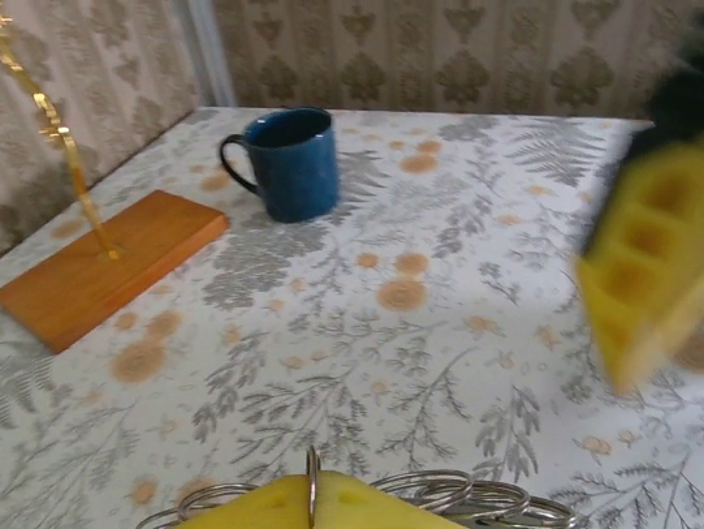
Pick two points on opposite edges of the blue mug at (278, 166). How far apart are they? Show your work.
Real size ≈ 11.3 cm
Endpoints: (273, 113), (285, 222)
Size in the image = sqrt((285 - 273)^2 + (222 - 113)^2) = 110 px
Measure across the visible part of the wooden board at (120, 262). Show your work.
Real size ≈ 21.0 cm
Endpoints: (22, 325), (208, 207)
Size in the image = sqrt((208 - 22)^2 + (325 - 207)^2) = 220 px
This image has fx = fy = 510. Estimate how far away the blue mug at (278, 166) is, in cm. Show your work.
Distance = focal length * real size / size in the image = 510 * 11.3 / 110 = 52.4 cm
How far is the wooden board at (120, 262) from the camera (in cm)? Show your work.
Distance = focal length * real size / size in the image = 510 * 21.0 / 220 = 48.7 cm
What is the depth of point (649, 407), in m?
0.304
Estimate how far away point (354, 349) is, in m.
0.379
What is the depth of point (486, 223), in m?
0.464
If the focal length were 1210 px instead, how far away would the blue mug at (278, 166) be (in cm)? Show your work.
Distance = focal length * real size / size in the image = 1210 * 11.3 / 110 = 124.3 cm
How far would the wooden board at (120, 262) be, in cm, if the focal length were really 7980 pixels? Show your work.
Distance = focal length * real size / size in the image = 7980 * 21.0 / 220 = 761.7 cm
